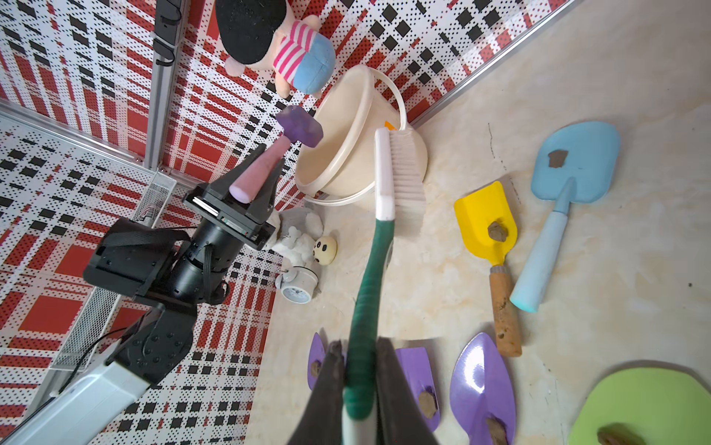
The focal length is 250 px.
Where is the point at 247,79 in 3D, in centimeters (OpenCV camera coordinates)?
(-23.4, -27.6, 52.7)

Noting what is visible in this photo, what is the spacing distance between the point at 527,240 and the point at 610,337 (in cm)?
10.7

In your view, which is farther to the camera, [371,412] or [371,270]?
[371,270]

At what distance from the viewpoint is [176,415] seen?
62.9cm

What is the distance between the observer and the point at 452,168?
1.380ft

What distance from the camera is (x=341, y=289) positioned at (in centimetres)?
55.0

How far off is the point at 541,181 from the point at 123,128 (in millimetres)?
912

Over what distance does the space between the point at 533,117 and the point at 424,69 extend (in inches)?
9.77

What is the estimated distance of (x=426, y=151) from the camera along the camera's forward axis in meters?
0.455

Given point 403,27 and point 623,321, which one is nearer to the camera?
point 623,321

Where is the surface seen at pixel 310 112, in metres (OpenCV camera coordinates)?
(-0.115, -0.238, 0.600)

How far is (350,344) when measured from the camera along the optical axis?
0.087m

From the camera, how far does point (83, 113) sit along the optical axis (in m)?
0.604

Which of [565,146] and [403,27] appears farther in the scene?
[403,27]

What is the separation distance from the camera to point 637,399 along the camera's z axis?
0.189 meters

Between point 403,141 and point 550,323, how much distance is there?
234 millimetres

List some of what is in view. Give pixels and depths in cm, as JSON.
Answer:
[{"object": "small clock", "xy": [298, 286], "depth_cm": 57.7}]

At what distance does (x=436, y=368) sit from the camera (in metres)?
0.325
